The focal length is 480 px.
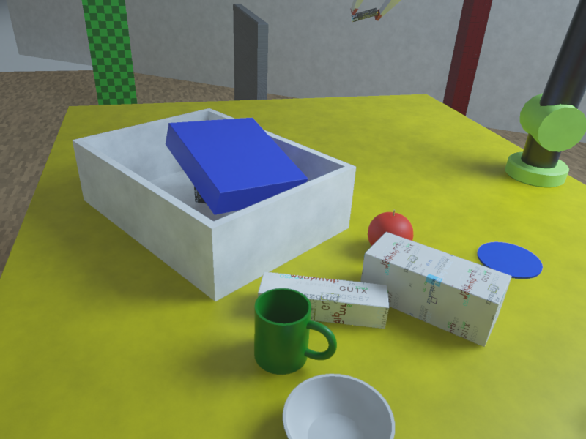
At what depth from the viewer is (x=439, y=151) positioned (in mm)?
1208

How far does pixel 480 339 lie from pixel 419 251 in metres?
0.140

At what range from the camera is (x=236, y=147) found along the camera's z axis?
2.623 feet

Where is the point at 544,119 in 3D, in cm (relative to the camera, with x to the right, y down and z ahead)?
(51.4, -20.4, 98.6)

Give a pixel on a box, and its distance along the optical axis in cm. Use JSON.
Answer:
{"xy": [336, 298], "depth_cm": 63.6}

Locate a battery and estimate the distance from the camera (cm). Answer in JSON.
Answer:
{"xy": [365, 14], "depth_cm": 94.2}

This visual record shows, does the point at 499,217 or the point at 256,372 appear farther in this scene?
the point at 499,217

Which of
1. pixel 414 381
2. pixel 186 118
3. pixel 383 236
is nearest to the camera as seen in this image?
pixel 414 381

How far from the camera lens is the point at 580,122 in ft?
3.234

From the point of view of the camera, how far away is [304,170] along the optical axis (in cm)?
88.0

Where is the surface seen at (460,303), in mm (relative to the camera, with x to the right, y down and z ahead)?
(214, 107, 617)

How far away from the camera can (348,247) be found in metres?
0.812

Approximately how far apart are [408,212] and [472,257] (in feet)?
0.541

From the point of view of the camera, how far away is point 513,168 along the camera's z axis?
1075 millimetres

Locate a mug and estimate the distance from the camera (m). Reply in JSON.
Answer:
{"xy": [286, 339], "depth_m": 0.542}

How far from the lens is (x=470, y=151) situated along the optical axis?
3.996 feet

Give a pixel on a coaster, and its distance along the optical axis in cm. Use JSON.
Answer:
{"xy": [510, 260], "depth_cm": 79.4}

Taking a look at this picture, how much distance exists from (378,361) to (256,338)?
0.155 metres

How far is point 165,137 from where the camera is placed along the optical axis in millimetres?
974

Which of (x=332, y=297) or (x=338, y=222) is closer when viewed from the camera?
(x=332, y=297)

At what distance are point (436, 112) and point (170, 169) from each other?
879 millimetres
